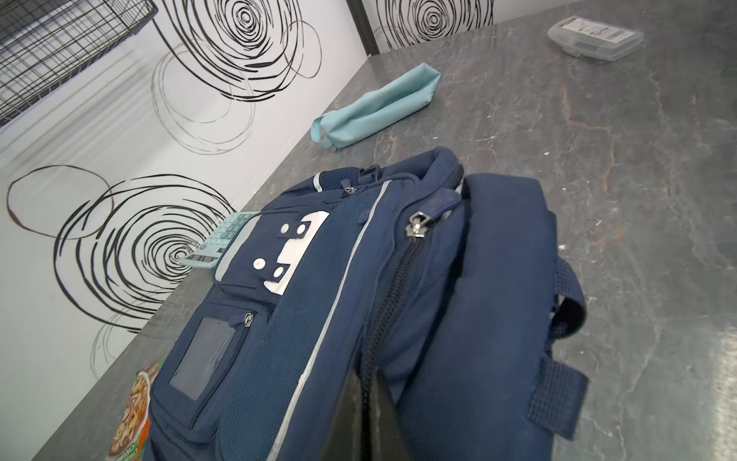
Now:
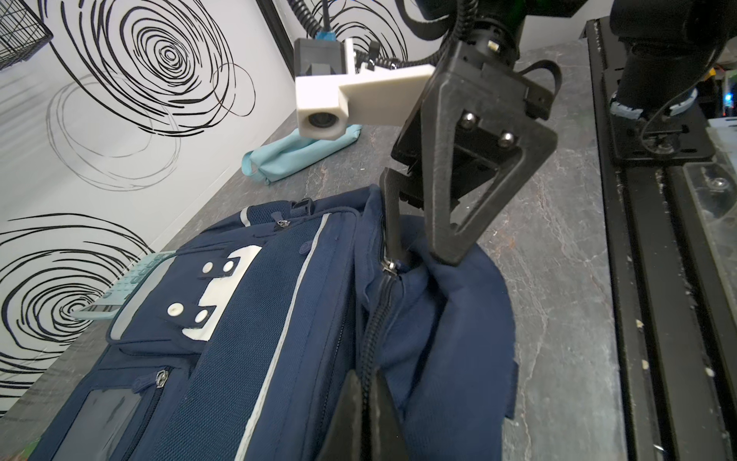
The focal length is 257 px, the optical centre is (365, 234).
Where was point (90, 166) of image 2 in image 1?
[184, 132]
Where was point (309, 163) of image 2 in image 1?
[377, 129]
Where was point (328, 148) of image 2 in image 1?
[397, 113]
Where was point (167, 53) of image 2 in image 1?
[243, 15]
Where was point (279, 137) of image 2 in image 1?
[345, 100]
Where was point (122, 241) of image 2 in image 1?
[211, 200]
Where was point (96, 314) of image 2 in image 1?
[193, 262]
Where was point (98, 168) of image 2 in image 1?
[190, 133]
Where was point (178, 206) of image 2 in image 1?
[253, 169]
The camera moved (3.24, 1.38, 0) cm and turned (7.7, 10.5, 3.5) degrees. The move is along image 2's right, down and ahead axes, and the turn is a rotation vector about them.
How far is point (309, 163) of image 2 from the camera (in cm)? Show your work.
Same point in image 1: (377, 129)
Lens distortion: small
With the camera's turn undone = (377, 129) rotated by (-7.7, -10.5, -3.5) degrees = (325, 168)
Shift in x = 325 - 309 = 16 px
Pixels from centre = 325 - 365 = -40 px
Depth = (focal length * move right - pixels from centre * move ahead) / shift = (257 * 3.24 - (-40) * 0) / 16 = (832.68 - 0) / 16 = 832.68 / 16 = 52.0 cm
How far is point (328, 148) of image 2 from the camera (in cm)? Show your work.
Same point in image 1: (397, 113)
Lens distortion: small, but non-square pixels can throw off triangulation
Depth ~ 51.4 cm
